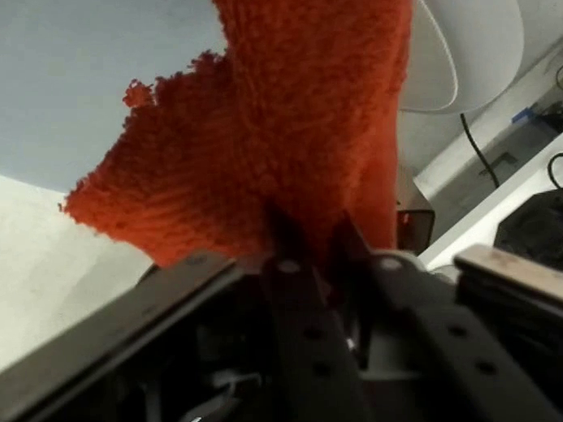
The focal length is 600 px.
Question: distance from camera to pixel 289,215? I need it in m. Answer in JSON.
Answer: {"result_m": 0.151}

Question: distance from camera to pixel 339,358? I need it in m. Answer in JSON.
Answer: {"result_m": 0.093}

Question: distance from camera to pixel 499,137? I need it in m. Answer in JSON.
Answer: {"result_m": 1.617}

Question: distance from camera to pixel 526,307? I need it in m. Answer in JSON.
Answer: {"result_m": 0.120}

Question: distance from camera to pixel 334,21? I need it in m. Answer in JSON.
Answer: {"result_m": 0.152}

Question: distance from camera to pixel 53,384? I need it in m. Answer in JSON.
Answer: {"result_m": 0.087}

